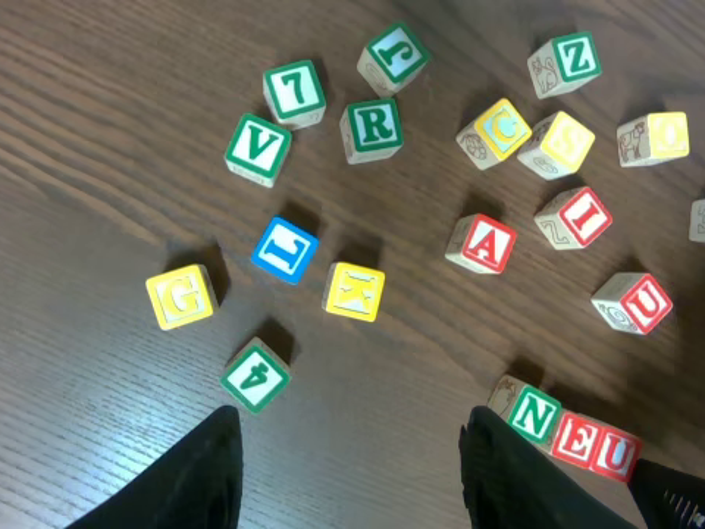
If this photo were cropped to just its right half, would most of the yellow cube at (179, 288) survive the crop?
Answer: no
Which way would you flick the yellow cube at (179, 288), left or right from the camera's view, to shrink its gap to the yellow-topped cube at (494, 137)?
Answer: right
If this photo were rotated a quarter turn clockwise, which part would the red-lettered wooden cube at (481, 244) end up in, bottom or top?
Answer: bottom
